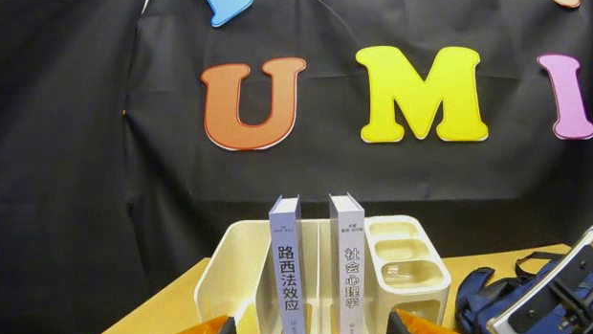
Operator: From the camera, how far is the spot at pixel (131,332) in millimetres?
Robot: Around 397 millimeters.
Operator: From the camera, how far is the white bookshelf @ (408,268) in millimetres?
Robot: Around 387 millimeters.
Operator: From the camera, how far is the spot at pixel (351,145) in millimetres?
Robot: Around 763 millimeters.
